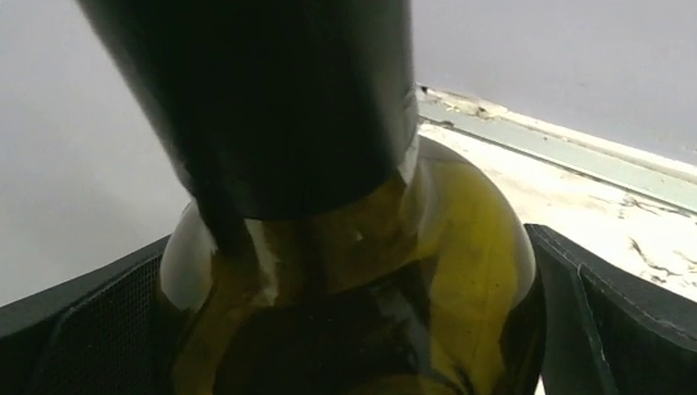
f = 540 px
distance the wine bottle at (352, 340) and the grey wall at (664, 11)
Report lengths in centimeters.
26.8 centimetres

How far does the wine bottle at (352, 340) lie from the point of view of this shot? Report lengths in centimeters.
7.9 centimetres

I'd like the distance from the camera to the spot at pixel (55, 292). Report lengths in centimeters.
10.0 centimetres

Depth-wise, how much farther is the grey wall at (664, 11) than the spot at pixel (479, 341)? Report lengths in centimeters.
17.5 centimetres

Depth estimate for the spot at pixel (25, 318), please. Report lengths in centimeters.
8.8 centimetres

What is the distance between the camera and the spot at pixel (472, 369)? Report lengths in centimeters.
8.4 centimetres

